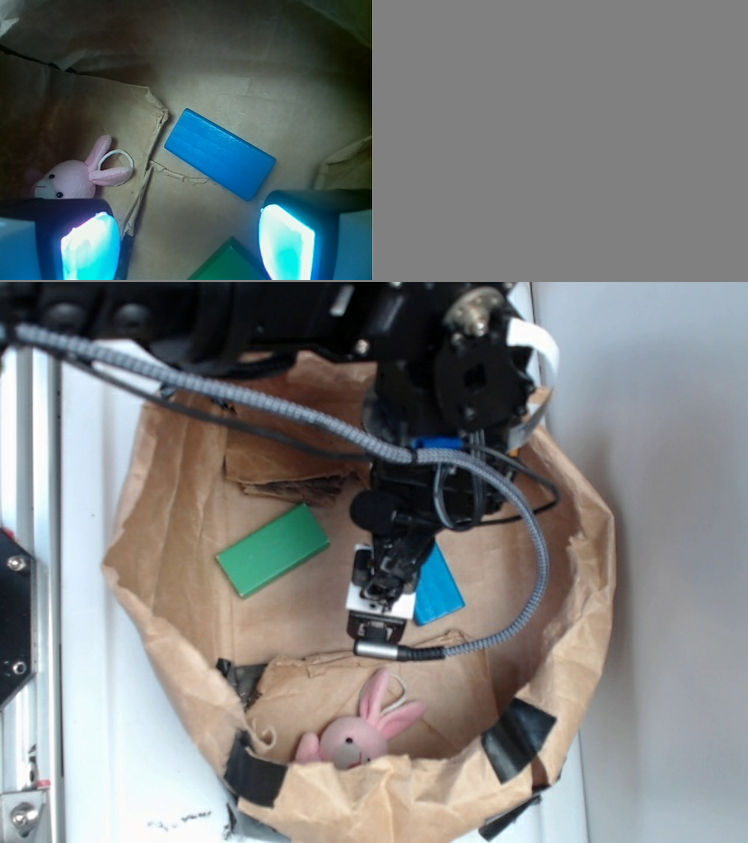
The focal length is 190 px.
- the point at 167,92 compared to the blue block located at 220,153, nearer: the blue block located at 220,153
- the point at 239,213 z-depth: 125 millimetres
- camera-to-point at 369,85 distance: 100 millimetres
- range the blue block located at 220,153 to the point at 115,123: 87 millimetres
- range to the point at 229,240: 123 millimetres
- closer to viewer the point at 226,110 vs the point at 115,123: the point at 226,110
